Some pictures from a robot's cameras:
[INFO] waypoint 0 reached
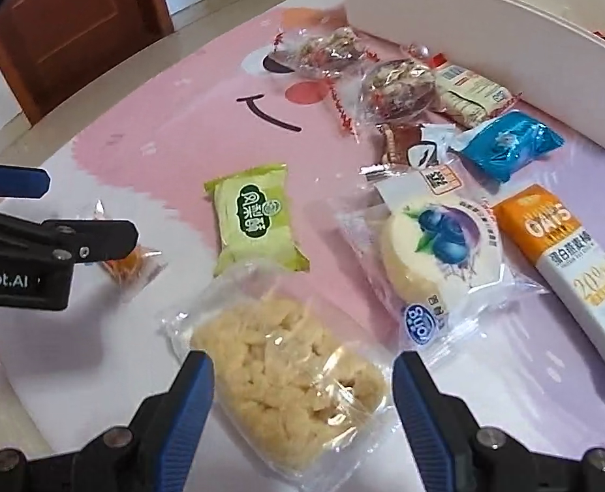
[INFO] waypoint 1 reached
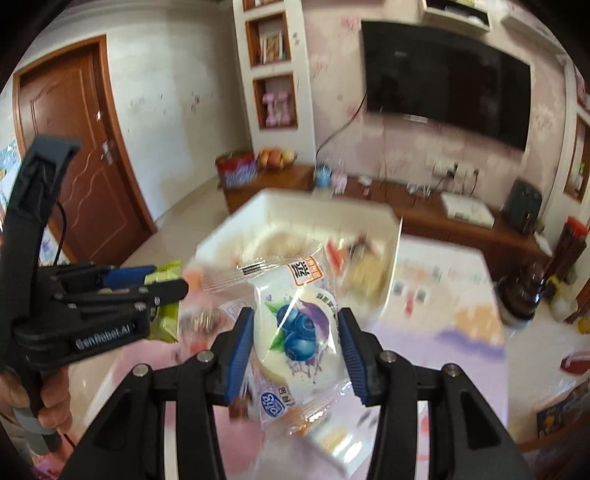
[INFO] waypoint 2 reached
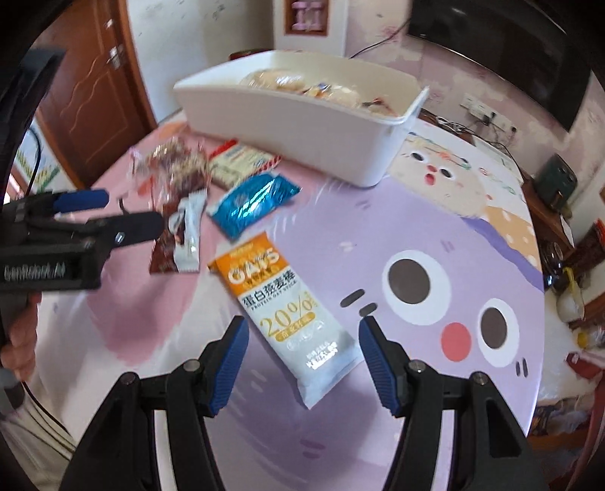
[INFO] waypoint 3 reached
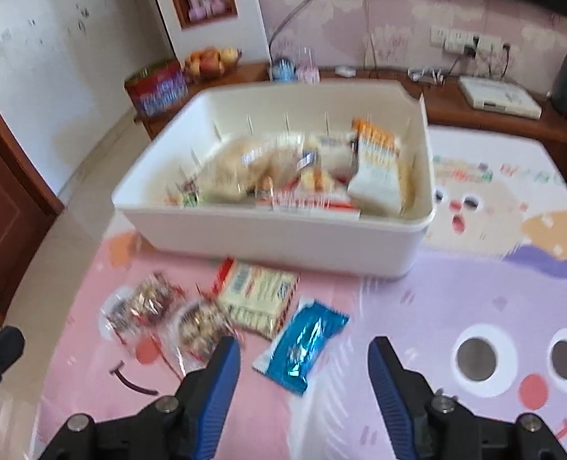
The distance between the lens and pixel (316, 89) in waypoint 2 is 20.7 cm.
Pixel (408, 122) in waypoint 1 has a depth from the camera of 105.8 cm.
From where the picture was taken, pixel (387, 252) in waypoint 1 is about 42.4 cm away.
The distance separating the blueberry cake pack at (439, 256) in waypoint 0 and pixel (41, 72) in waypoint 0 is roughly 217.1 cm.
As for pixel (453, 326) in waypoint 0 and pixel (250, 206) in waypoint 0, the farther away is pixel (250, 206) in waypoint 0.
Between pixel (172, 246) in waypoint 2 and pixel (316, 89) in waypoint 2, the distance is 22.1 cm.
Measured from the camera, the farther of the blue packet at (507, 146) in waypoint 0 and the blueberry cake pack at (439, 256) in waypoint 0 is the blue packet.
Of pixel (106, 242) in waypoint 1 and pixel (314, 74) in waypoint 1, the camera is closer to pixel (314, 74) in waypoint 1.
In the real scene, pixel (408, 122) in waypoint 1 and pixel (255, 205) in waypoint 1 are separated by 116.9 cm, point to point.
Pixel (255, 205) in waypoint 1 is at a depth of 49.0 cm.
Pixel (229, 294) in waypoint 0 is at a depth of 17.2 cm.
